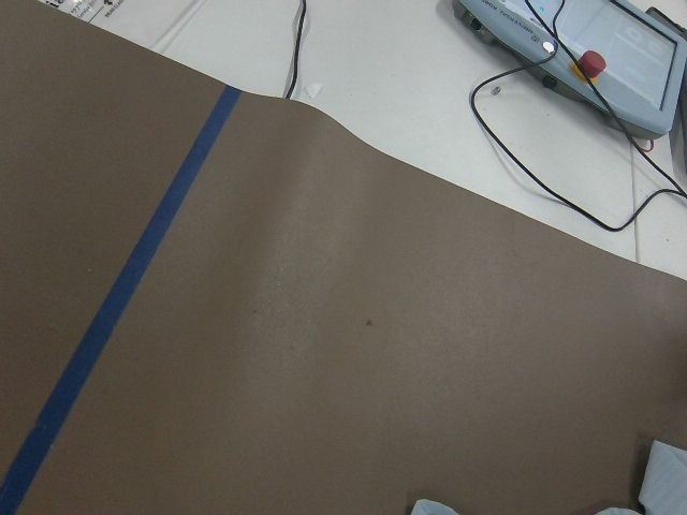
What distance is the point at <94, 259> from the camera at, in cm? Around 23.6cm
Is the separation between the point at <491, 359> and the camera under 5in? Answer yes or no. No
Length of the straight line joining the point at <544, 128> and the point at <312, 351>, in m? Around 0.433m
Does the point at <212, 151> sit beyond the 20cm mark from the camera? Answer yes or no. Yes
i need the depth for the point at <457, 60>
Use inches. Around 22.0in
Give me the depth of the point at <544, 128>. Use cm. Around 55.5cm
